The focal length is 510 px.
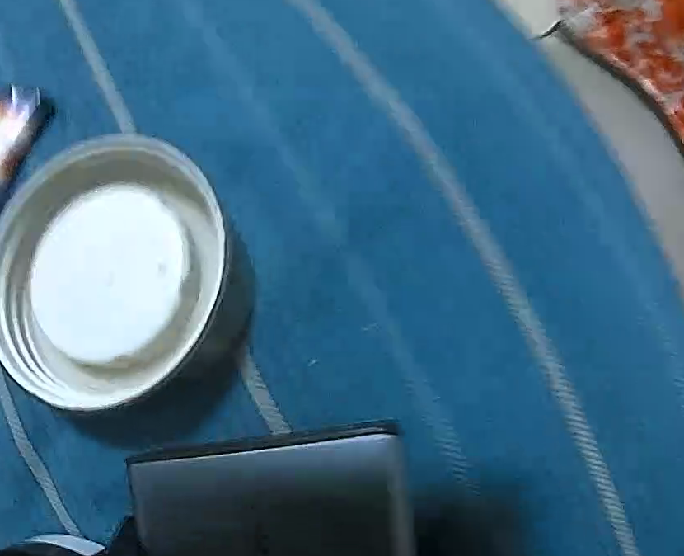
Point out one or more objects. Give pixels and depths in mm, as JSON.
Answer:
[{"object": "grey square box", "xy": [275, 554], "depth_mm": 83}, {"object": "lid", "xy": [114, 274], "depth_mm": 121}]

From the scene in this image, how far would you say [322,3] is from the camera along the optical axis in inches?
6.31

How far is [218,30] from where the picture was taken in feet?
0.524

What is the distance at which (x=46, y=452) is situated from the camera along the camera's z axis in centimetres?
13.1

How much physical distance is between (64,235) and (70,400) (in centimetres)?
4.5

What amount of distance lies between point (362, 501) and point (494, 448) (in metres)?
0.056

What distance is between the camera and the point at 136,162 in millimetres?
124

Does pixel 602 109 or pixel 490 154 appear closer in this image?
pixel 490 154

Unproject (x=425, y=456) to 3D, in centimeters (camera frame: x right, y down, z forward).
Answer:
(2.3, 4.6, 12.7)

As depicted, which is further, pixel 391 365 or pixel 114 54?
pixel 114 54

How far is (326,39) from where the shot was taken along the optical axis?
156 millimetres

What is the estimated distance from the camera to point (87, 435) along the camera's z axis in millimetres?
132

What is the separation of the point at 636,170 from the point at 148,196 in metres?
0.505

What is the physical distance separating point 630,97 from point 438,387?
52.3 centimetres

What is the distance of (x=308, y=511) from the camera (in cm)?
8.5

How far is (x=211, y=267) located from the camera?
0.394 ft

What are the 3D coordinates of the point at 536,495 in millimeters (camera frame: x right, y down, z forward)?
(55, 57, 123)

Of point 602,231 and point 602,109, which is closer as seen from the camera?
point 602,231
